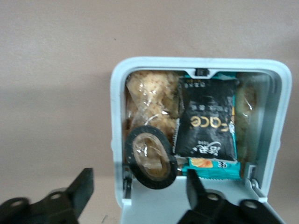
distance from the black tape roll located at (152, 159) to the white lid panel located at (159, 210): 4.6 cm
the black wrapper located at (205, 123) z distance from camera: 16.0 cm
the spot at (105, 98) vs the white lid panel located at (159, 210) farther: the spot at (105, 98)
